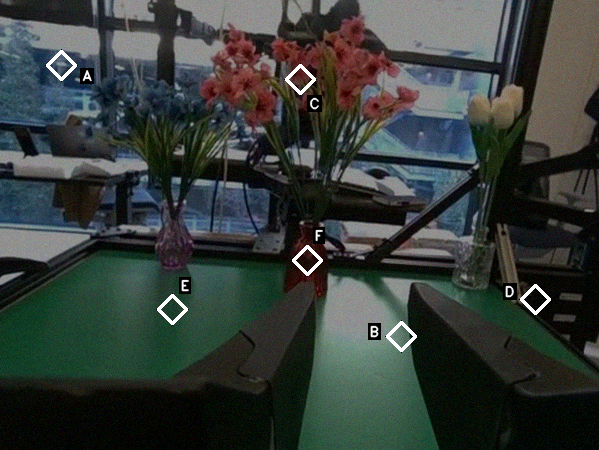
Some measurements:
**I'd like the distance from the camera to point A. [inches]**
About 129.0 in from the camera.

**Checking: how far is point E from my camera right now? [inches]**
That's 21.5 in.

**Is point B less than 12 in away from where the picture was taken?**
no

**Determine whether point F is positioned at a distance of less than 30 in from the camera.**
yes

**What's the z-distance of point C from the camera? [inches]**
It's about 19.4 in away.

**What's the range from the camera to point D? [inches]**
It's 29.7 in away.

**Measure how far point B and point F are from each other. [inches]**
Around 6.8 in.

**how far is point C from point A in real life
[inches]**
Around 138.1 in, point to point.

